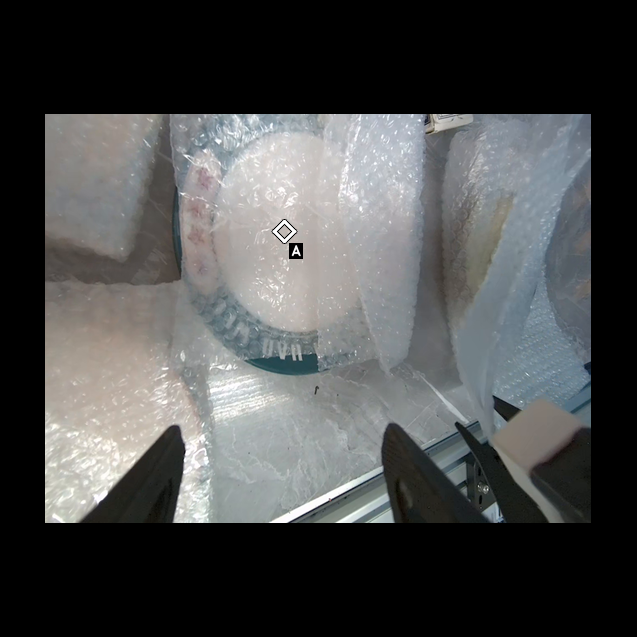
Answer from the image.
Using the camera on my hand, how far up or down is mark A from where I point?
3 centimeters up
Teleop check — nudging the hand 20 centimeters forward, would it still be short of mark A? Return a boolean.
False
